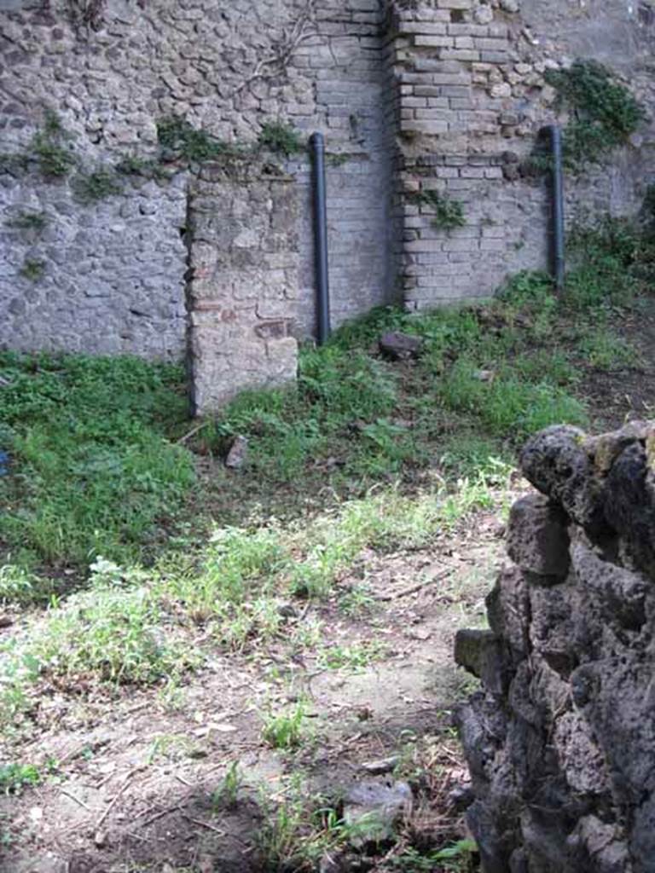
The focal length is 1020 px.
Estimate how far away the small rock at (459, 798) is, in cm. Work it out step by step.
Endpoints: (461, 786), (461, 811)
True span ≈ 7.3 cm
Apparent span = 811 - 786 = 25 px
Distance from the camera = focal length · true span / apparent span = 1020 · 7.3 / 25 = 297.8 cm
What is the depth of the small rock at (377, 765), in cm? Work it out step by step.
Endpoints: (360, 768), (400, 759)
True span ≈ 12.8 cm
Apparent span = √((400 - 360)² + (768 - 759)²) = 41 px
Distance from the camera = focal length · true span / apparent span = 1020 · 12.8 / 41 = 318.4 cm
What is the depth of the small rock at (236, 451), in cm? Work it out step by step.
Endpoints: (245, 436), (230, 468)
True span ≈ 23.1 cm
Apparent span = √((245 - 230)² + (468 - 436)²) = 35 px
Distance from the camera = focal length · true span / apparent span = 1020 · 23.1 / 35 = 673.2 cm
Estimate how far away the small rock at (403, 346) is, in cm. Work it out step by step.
Endpoints: (377, 346), (422, 346)
True span ≈ 38.2 cm
Apparent span = 422 - 377 = 45 px
Distance from the camera = focal length · true span / apparent span = 1020 · 38.2 / 45 = 865.9 cm
